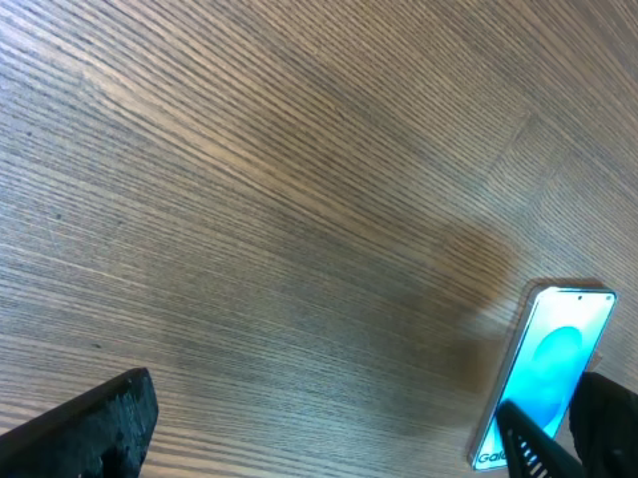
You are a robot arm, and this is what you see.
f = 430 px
Q: How distant is the phone from the gripper fingertips? Report lengths in centimetres. Answer in JSON.
A: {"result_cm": 22.1}
